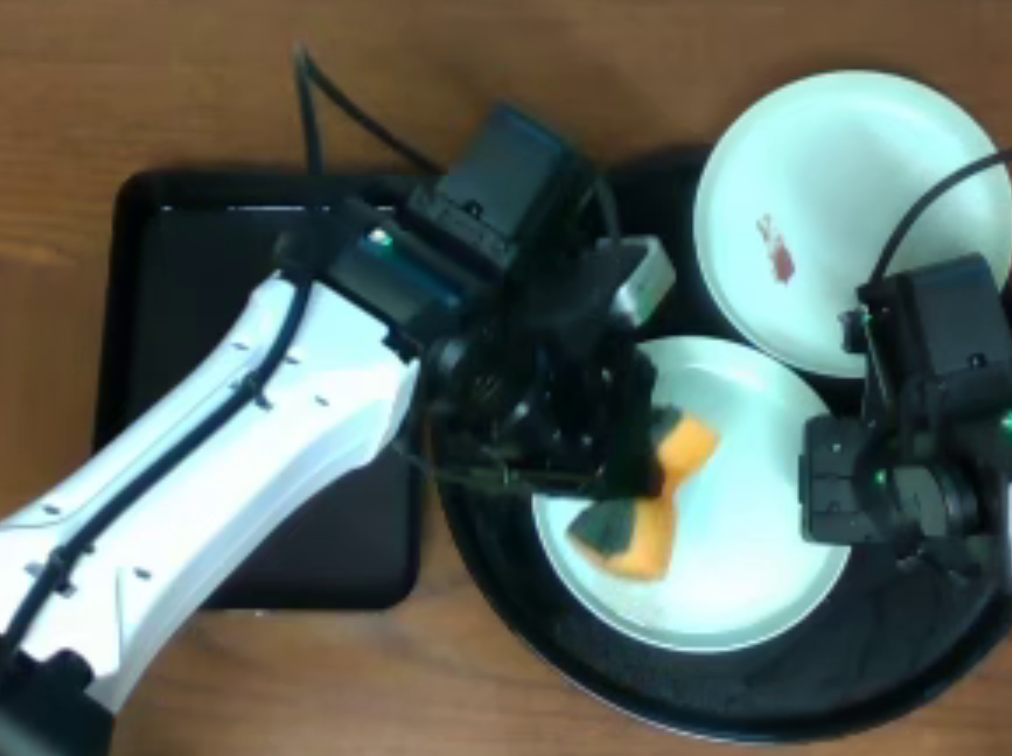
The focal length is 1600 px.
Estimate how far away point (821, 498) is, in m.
0.813
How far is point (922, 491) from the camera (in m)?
0.666
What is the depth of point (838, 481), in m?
0.815
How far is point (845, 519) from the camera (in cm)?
81.3
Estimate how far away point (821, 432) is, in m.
0.816
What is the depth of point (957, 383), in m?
0.697
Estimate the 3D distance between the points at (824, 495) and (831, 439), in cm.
2.9
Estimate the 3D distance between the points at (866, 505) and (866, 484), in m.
0.015
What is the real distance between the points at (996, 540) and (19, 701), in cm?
39.5
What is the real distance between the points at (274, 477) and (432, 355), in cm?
8.4
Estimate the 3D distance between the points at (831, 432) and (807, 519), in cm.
4.6
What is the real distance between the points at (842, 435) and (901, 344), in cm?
10.5
